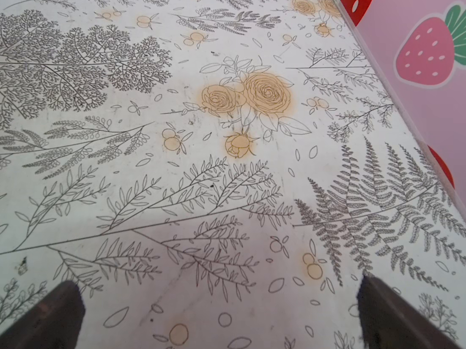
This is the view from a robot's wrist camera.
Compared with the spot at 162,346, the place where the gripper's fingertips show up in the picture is higher.
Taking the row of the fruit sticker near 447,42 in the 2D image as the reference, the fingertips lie below it.
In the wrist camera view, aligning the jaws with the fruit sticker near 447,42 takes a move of 0.230 m right and 0.039 m up.
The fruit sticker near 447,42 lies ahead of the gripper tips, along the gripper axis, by 0.237 m.
